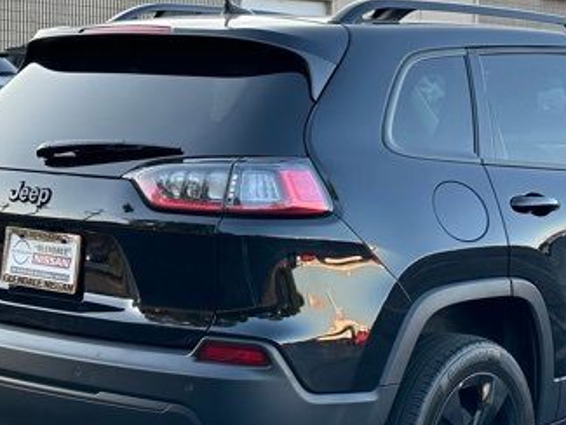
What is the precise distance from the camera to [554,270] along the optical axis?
462 centimetres

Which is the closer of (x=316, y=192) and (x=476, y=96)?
(x=316, y=192)

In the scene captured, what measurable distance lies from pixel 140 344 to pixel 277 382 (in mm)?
420

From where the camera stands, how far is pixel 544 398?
4.69 meters

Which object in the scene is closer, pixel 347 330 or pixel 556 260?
pixel 347 330

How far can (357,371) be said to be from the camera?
12.8 feet

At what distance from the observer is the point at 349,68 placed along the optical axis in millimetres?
4191

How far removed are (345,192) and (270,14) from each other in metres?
1.12

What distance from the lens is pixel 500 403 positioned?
4446mm

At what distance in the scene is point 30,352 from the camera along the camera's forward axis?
4048 millimetres

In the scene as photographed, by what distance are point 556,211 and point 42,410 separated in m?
1.85

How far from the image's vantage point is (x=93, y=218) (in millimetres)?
4009

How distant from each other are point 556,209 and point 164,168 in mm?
1459

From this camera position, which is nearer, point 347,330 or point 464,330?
point 347,330

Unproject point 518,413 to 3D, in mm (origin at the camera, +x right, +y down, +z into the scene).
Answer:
(779, 666, 4509)

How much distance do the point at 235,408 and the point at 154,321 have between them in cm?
35

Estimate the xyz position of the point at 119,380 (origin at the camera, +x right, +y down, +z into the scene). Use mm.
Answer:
(-458, 471, 3857)

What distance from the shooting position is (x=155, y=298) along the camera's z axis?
3892mm

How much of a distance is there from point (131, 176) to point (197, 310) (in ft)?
1.51

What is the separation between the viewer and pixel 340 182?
13.0 ft

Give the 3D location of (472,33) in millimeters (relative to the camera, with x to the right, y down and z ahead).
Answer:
(652, -613, 4701)
